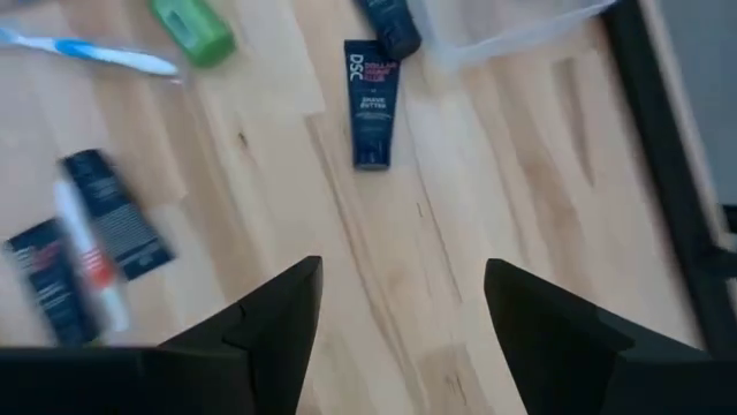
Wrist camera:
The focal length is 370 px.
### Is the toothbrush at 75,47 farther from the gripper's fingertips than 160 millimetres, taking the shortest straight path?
yes

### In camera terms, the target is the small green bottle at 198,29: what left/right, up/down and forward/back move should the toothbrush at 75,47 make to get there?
right 101 millimetres, then up 7 millimetres, then back 14 millimetres

